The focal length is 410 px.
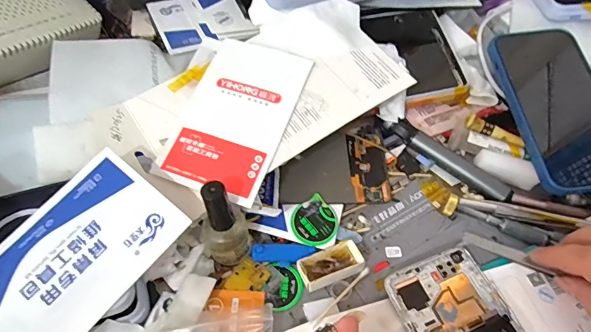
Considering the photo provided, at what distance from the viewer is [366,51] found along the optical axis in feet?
1.189

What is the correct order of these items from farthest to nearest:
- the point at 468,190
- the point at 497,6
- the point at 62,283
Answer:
the point at 497,6
the point at 468,190
the point at 62,283

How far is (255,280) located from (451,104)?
25.2 cm

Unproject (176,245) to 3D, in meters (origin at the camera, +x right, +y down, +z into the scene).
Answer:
(-0.088, 0.060, 0.301)

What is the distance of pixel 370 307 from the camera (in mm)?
298

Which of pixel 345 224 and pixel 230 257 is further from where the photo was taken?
pixel 345 224

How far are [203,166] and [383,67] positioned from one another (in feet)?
0.556

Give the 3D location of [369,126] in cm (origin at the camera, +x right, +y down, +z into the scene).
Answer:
(6.8, -3.6, 39.0)

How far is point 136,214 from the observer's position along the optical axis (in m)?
0.268

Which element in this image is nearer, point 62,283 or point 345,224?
point 62,283

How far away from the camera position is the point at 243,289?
0.308m

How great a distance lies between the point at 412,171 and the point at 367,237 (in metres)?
0.080

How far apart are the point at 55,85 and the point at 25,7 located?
0.079m

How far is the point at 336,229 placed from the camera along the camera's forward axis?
33.3 cm

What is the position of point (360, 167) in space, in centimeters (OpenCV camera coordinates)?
(5.6, 0.2, 36.4)

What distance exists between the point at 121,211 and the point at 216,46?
6.78 inches

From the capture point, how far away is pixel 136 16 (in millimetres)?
410

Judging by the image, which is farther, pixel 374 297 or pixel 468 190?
pixel 468 190

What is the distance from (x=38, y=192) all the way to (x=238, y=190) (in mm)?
150

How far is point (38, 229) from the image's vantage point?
26.0cm

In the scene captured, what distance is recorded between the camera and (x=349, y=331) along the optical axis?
0.230 meters

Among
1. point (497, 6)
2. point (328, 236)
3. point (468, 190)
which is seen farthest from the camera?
point (497, 6)

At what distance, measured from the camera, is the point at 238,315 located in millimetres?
291
